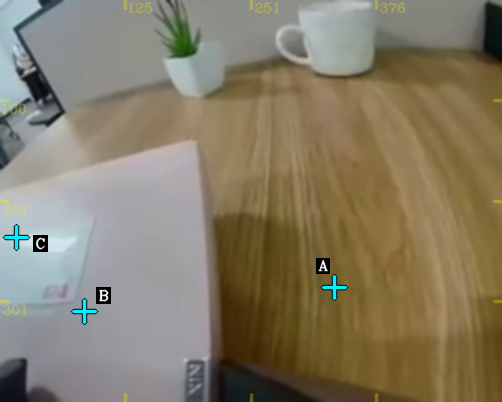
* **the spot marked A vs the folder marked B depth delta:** 7.9 cm.
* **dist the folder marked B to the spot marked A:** 13.4 cm.
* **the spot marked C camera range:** 10.5 cm.
